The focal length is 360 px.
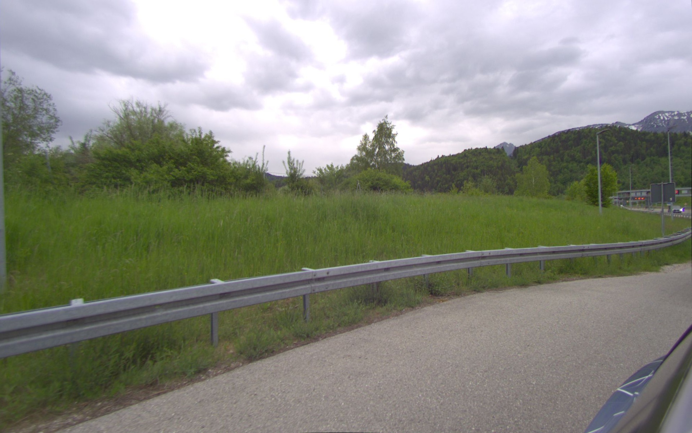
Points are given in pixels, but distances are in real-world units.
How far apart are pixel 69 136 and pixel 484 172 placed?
39576mm

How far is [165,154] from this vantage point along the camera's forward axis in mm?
12857

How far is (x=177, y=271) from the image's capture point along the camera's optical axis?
6.02 metres

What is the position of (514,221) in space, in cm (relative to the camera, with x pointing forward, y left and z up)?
(1417, -687, -34)

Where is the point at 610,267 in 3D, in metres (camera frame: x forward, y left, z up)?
(9.42, -7.10, -1.40)

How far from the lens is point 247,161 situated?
16002mm

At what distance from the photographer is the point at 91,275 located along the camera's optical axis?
499 centimetres

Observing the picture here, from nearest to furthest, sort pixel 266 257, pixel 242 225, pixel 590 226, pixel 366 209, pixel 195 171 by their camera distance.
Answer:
pixel 266 257 → pixel 242 225 → pixel 366 209 → pixel 195 171 → pixel 590 226

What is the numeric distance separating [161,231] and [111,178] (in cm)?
644

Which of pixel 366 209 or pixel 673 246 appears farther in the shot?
pixel 673 246

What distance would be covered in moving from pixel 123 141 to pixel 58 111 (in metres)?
2.82

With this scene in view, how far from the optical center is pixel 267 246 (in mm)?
7468

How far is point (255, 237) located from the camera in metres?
8.06

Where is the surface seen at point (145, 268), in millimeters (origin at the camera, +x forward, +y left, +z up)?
(5706, 3117, -862)

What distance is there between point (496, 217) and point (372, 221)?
589cm

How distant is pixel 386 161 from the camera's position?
4506cm

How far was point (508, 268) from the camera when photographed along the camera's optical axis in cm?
829

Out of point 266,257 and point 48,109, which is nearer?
point 266,257

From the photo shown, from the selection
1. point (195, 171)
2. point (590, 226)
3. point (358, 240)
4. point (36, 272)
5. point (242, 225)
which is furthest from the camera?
point (590, 226)

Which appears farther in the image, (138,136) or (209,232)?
(138,136)

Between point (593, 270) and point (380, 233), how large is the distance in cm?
558

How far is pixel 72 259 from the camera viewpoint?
17.2 ft

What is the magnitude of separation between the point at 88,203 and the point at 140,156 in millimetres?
4579
